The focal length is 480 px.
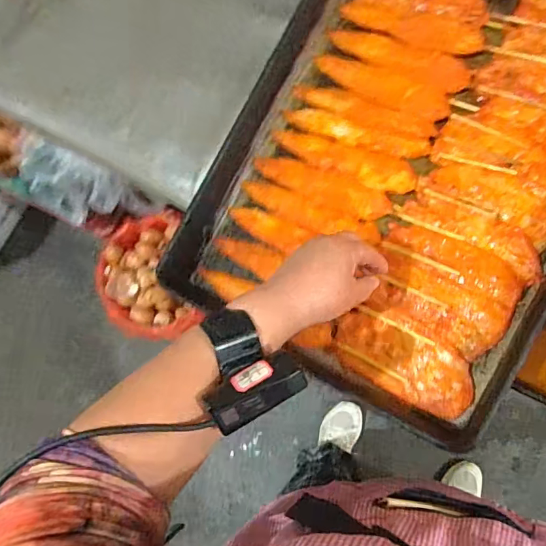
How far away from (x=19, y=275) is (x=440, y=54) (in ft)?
4.649

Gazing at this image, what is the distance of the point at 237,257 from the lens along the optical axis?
1.960 feet

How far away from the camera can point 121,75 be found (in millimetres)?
705

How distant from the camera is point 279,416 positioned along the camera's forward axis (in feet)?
4.143

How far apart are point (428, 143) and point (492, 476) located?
37.80 inches

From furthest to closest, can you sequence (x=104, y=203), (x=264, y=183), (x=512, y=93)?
(x=104, y=203) > (x=264, y=183) > (x=512, y=93)

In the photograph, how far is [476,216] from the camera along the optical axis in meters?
0.498

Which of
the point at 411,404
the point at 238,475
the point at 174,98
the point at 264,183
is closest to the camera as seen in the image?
the point at 411,404

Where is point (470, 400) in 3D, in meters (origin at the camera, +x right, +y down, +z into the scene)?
(0.201, 0.130, 0.448)

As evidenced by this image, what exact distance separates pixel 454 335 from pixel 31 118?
0.618 metres

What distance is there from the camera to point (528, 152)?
0.491m

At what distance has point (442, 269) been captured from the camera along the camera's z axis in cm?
48.9

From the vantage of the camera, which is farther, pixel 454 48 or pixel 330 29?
pixel 330 29

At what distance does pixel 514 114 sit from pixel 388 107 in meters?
0.140

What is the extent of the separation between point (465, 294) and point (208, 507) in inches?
40.81

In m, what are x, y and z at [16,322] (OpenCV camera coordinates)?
(-0.773, 0.173, 1.631)

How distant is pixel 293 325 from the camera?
1.278 feet

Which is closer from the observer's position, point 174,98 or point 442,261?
point 442,261

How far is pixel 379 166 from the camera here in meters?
0.552

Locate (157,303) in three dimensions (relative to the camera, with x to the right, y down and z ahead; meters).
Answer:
(-0.256, 0.084, 1.176)

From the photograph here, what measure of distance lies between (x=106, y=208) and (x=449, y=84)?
2.165ft

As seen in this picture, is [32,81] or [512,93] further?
[32,81]

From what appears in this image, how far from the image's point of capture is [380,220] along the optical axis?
54.2 centimetres
